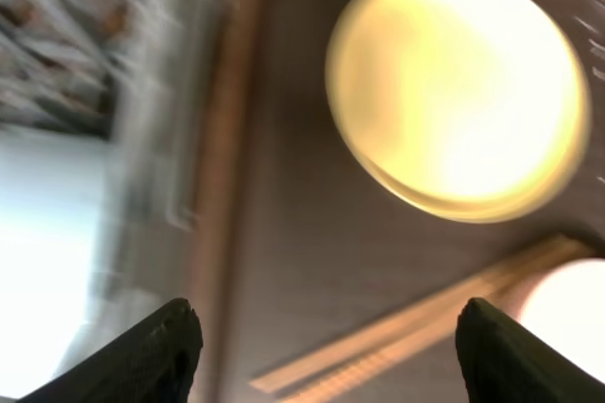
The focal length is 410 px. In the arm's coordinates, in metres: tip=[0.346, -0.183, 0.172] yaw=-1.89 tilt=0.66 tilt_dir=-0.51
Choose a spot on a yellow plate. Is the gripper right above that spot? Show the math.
Yellow plate: at (458, 89)
Spot straight below the gripper: (280, 279)
Offset right in the picture ≈ 0.127 m
Offset up in the picture ≈ 0.138 m
Picture right, in the arm's axes = (cos(yaw), sin(yaw)) = (cos(-1.89), sin(-1.89)) = (-0.314, -0.949)
Picture up, in the arm's axes = (-sin(yaw), cos(yaw)) = (0.949, -0.314)
Move = offset right · picture right + offset up · picture up = 0.127 · (-0.314, -0.949) + 0.138 · (0.949, -0.314) = (0.091, -0.164) m
Goal = tip + move = (0.346, -0.183) + (0.091, -0.164) = (0.437, -0.347) m
Distance to move = √(0.091² + (-0.164)²) = 0.188 m
Lined up (within 0.02 m)? 0.188 ≥ 0.02, so no
